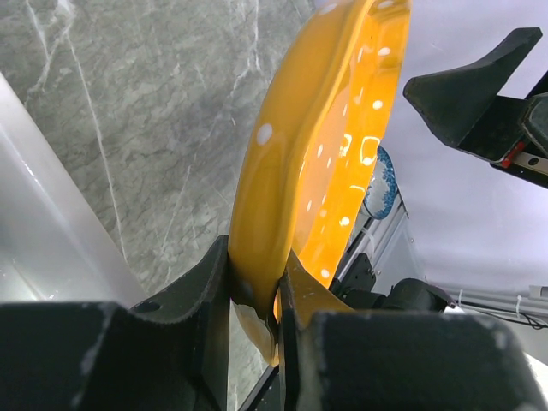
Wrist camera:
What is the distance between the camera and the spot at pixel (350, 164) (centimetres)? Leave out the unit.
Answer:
25.3
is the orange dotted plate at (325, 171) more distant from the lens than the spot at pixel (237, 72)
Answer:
No
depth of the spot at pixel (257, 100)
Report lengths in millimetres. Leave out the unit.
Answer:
426
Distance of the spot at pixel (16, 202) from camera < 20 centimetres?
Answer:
Yes
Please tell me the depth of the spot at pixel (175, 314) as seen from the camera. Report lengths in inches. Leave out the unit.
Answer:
2.8
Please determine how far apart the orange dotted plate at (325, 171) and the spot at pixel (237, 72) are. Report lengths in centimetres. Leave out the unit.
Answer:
24.2
